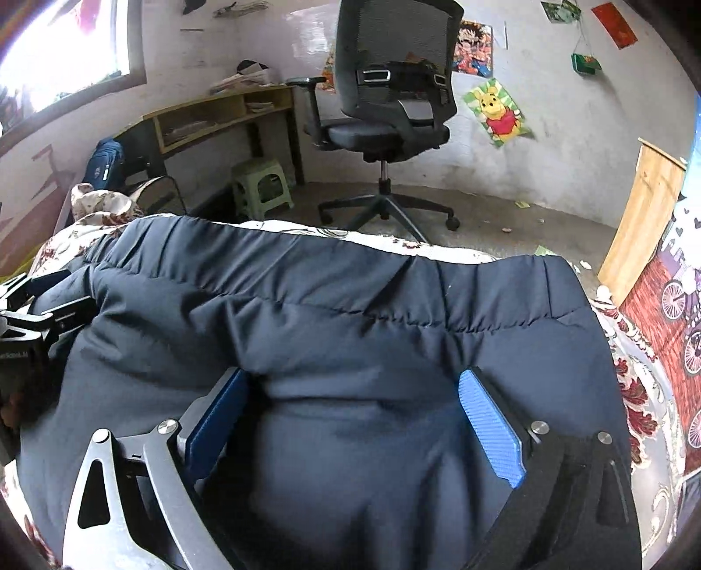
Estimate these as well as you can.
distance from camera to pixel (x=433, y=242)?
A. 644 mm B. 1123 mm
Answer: B
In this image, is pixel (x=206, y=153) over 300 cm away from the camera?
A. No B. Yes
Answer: A
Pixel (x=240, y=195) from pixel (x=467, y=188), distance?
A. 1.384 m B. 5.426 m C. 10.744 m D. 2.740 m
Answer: A
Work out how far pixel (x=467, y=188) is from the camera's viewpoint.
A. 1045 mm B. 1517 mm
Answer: B
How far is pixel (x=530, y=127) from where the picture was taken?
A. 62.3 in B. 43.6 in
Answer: B
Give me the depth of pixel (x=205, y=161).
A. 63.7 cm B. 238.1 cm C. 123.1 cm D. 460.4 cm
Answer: C
